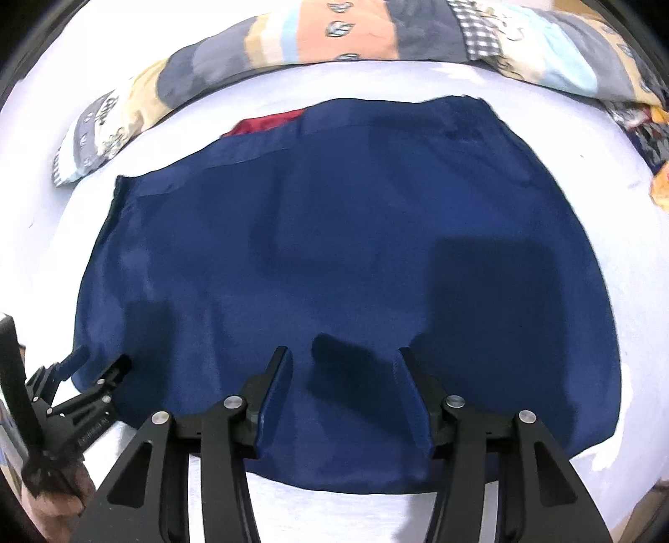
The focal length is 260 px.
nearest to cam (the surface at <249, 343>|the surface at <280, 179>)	The surface at <249, 343>
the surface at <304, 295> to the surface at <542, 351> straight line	16.0 centimetres
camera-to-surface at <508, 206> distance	15.9 centimetres
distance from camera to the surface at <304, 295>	15.9 centimetres
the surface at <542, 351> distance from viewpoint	12.1 centimetres
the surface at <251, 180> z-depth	20.3 centimetres
